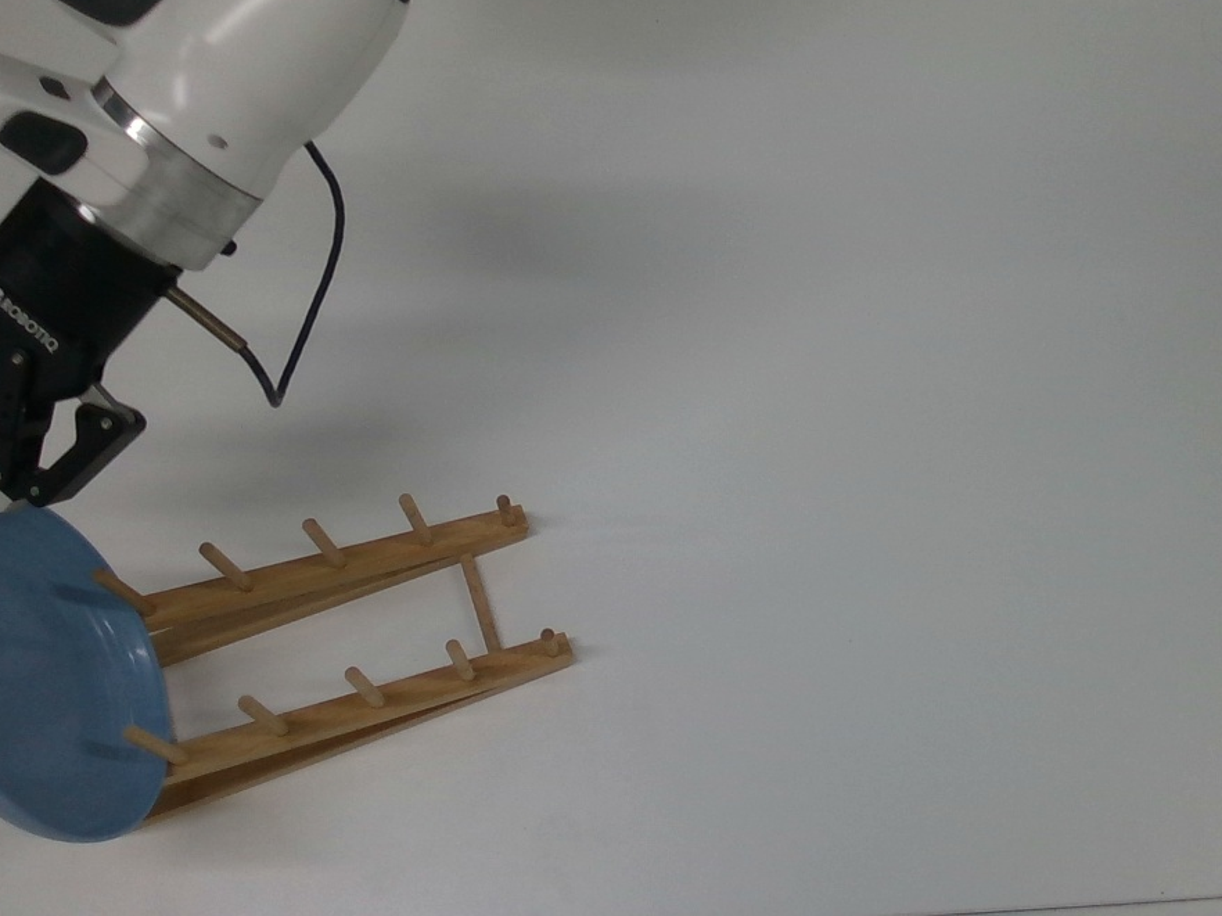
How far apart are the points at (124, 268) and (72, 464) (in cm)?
9.9
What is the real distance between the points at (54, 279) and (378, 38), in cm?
18.1
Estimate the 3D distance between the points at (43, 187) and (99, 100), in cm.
5.1
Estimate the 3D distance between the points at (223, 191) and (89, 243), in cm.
6.2
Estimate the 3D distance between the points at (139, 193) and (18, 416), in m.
0.12
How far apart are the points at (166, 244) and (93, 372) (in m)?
0.08
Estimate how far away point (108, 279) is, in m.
0.56
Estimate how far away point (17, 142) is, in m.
0.51
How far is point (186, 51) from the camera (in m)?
0.54
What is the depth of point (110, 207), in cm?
54.3
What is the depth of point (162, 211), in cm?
55.1
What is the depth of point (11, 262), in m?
0.55
